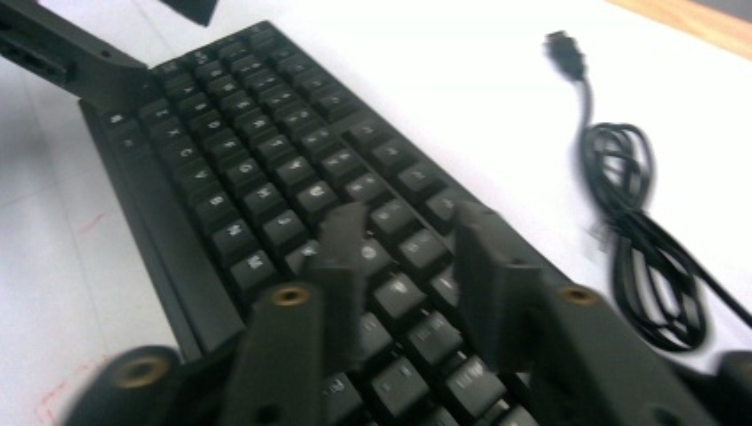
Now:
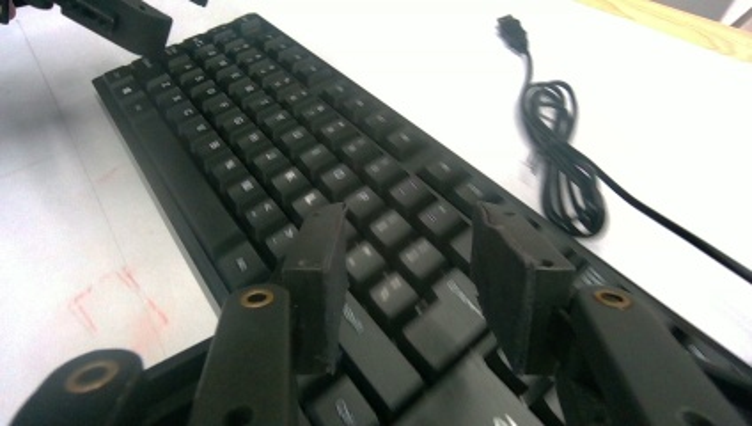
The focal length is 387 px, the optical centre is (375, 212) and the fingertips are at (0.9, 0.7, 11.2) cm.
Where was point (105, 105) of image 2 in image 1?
[92, 134]
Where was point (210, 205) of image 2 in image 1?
[206, 279]
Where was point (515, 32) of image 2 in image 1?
[568, 54]
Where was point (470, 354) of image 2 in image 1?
out of view
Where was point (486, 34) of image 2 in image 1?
[533, 53]
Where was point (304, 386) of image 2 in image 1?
out of view
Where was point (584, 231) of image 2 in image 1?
[679, 344]
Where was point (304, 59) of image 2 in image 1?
[324, 86]
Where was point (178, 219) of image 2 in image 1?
[166, 291]
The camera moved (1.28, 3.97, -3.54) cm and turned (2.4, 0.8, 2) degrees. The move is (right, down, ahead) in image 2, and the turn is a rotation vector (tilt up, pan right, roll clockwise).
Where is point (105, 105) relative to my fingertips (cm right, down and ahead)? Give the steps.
In image 1: (92, 134)
Lens distortion: small
Corrected for the turn = (92, 134) rotated by (-2.4, -0.8, -2) degrees = (83, 160)
Parallax in y = 160 - 105 = 55 px
Pixels from centre = 160 - 212 = -52 px
Depth = (focal length * move down - pixels from centre * move ahead) / parallax = (387 * 3.97 - (-52) * (-3.54)) / 55 = (1536.39 - 184.08) / 55 = 1352.31 / 55 = 24.6 cm
Right of the camera ≈ -17.3 cm
Down from the camera ≈ -6.9 cm
Offset = (right, down, depth) - fingertips = (-17.3, -6.9, 24.6) - (0.9, 0.7, 11.2) = (-18.2, -7.6, 13.4) cm
Between the fingers? no
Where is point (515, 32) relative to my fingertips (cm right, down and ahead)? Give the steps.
In image 1: (568, 54)
Lens distortion: small
Corrected for the turn = (568, 54) rotated by (-2.4, -0.8, -2) degrees = (553, 67)
Parallax in x = 553 - 515 = 38 px
Pixels from centre = 553 - 375 = 178 px
Depth = (focal length * move right - pixels from centre * move ahead) / parallax = (387 * 1.28 - 178 * (-3.54)) / 38 = (495.36 - (-630.12)) / 38 = 1125.48 / 38 = 29.6 cm
Right of the camera ≈ 10.8 cm
Down from the camera ≈ -13.8 cm
Offset = (right, down, depth) - fingertips = (10.8, -13.8, 29.6) - (0.9, 0.7, 11.2) = (9.9, -14.5, 18.4) cm
Between the fingers? no
